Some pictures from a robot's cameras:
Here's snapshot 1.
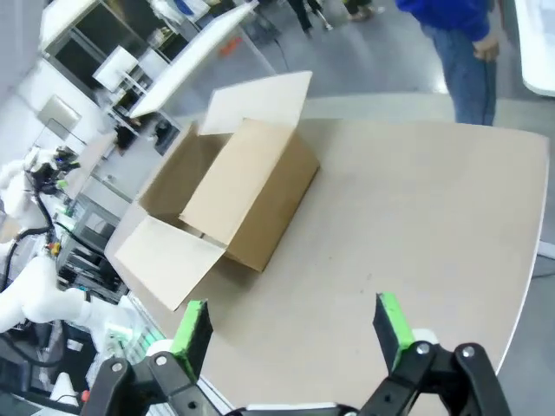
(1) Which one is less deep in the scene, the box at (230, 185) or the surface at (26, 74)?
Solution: box at (230, 185)
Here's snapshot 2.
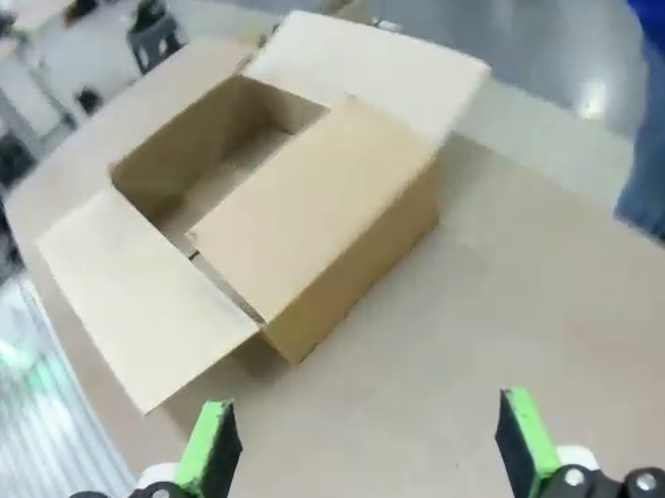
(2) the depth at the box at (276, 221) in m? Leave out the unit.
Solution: 0.466
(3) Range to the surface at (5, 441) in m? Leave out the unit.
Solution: 0.703
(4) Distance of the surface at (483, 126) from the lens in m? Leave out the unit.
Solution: 1.872
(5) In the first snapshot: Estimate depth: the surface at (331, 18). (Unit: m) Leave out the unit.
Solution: 3.107
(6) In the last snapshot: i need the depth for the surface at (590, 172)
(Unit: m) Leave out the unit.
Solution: 1.616
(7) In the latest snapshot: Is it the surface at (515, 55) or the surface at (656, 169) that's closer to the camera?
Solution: surface at (656, 169)
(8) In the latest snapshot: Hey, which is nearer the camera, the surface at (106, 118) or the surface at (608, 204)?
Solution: surface at (106, 118)
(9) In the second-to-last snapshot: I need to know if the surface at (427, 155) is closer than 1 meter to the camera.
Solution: Yep.
